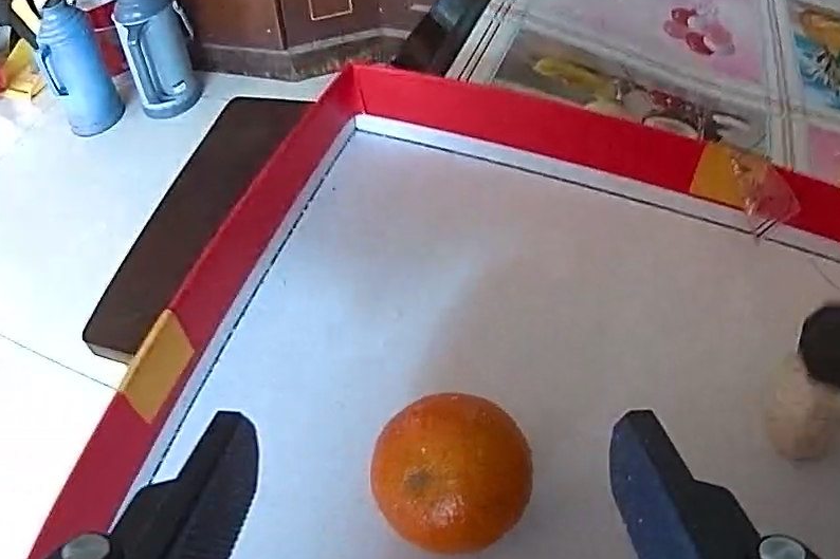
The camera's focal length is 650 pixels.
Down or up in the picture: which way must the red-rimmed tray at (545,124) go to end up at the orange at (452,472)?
Down.
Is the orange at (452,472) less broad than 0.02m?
No.
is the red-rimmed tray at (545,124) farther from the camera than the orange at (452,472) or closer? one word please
Farther.
